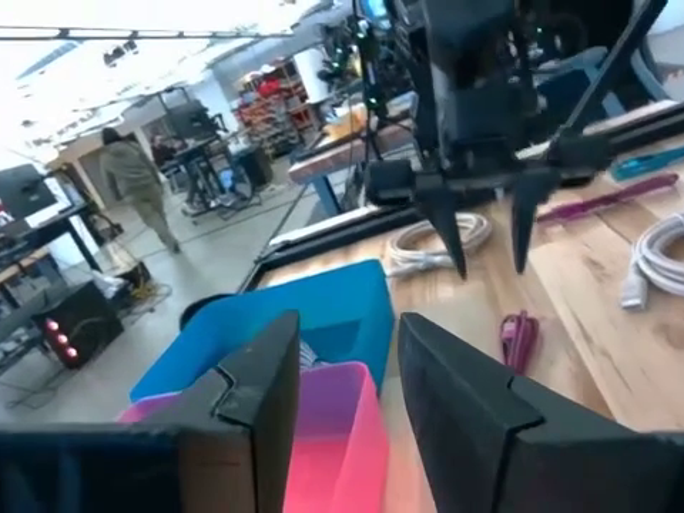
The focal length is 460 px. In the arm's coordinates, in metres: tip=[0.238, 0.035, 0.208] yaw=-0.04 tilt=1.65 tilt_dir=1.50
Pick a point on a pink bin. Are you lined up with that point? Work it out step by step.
Pink bin: at (317, 476)
Going straight down, the gripper lands: below the picture
Offset right in the picture ~ -0.090 m
Offset up in the picture ~ 0.203 m
Picture right, in the arm's axes = (cos(yaw), sin(yaw)) = (cos(-0.04), sin(-0.04)) = (0.999, -0.040)
Picture up, in the arm's axes = (-sin(yaw), cos(yaw)) = (0.040, 0.999)
Move = offset right * picture right + offset up * picture up = -0.090 * (0.999, -0.040) + 0.203 * (0.040, 0.999) = (-0.082, 0.206) m
Goal = tip + move = (0.238, 0.035) + (-0.082, 0.206) = (0.156, 0.241) m
Length of the move = sqrt((-0.082)**2 + 0.206**2) = 0.222 m
Lined up (within 0.02 m)? 0.222 >= 0.02, so no
